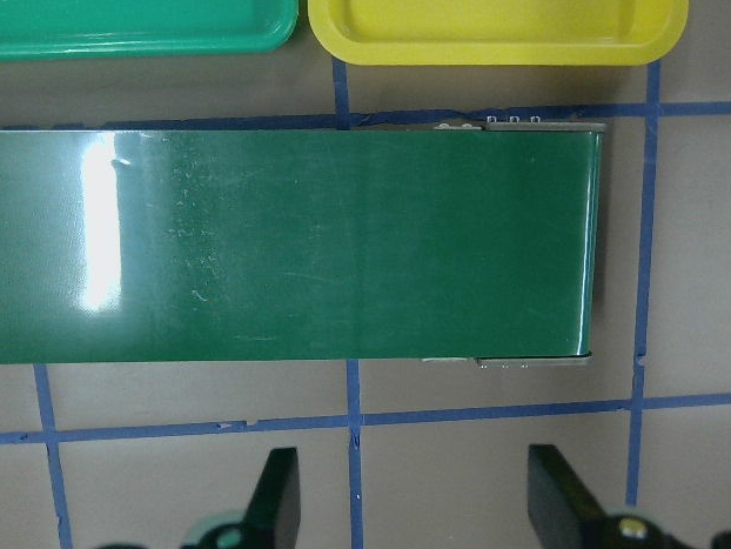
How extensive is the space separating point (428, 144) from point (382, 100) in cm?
8.2

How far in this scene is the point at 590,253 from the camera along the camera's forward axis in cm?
36.3

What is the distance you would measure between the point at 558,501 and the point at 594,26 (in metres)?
0.382

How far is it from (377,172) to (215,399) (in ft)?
0.759

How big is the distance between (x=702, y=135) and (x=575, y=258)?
0.544ft

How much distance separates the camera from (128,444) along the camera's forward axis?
449 mm

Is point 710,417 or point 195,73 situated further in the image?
point 710,417

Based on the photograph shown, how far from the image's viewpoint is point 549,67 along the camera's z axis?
15.99 inches

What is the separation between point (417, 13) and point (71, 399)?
40.1 cm

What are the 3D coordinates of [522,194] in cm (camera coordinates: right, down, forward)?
(10.2, -5.2, 35.3)

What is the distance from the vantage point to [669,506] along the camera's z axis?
0.477 metres

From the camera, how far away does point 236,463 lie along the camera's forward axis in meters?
0.455

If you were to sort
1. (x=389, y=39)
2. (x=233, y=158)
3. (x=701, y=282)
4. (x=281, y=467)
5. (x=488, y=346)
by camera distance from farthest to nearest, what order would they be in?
(x=701, y=282), (x=389, y=39), (x=488, y=346), (x=233, y=158), (x=281, y=467)

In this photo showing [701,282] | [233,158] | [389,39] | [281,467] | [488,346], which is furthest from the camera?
[701,282]

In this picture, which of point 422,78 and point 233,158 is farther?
point 422,78

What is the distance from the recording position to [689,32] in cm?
40.5

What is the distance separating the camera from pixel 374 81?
404 millimetres

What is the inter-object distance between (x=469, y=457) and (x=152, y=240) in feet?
1.004

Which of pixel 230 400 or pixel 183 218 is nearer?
pixel 183 218

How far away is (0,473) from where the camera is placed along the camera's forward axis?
1.475 feet

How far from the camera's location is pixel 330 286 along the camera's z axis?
14.15 inches

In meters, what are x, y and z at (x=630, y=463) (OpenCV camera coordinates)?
(0.229, 0.163, 0.468)

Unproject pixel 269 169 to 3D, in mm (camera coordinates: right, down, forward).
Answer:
(-60, -66, 346)
